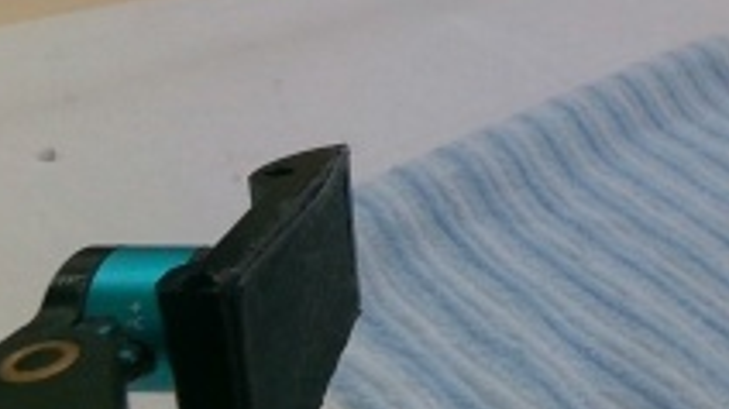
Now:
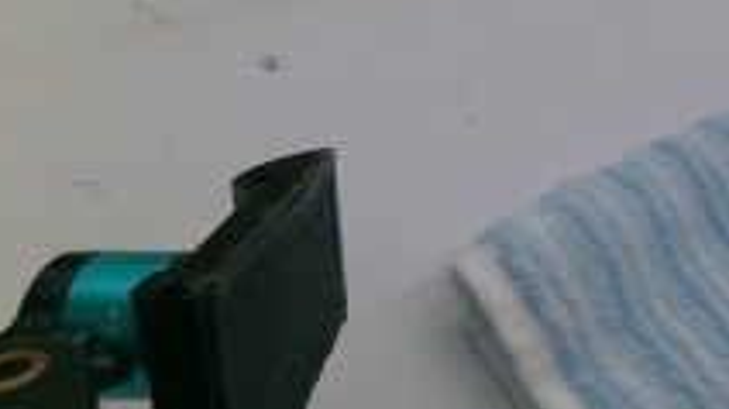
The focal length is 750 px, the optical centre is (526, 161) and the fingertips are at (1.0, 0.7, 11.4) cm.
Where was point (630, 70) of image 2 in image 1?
[386, 125]
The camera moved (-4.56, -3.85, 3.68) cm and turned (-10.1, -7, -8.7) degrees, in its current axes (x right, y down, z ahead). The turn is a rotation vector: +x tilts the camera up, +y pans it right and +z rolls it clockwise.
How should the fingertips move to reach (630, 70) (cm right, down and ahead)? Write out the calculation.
Same point in image 1: (386, 125)
Lens distortion: small
Corrected for the turn = (386, 125) rotated by (10.1, 7, 8.7) degrees = (494, -22)
Disparity in x = 494 - 630 = -136 px
Pixels from centre = 494 - 526 = -32 px
Depth = (focal length * move right - pixels from centre * move ahead) / disparity = (750 * (-4.56) - (-32) * 3.68) / (-136) = (-3420 - (-117.76)) / (-136) = -3302.24 / (-136) = 24.3 cm
Right of the camera = (x - centre x) * depth / focal length = (630 - 526) * 24.3 / 750 = 3.4 cm
Down from the camera = (y - centre y) * depth / focal length = (70 - 161) * 24.3 / 750 = -2.9 cm
Offset = (right, down, depth) - fingertips = (3.4, -2.9, 24.3) - (1.0, 0.7, 11.4) = (2.4, -3.6, 12.9) cm
If I closed now, would that point be between the fingertips? no
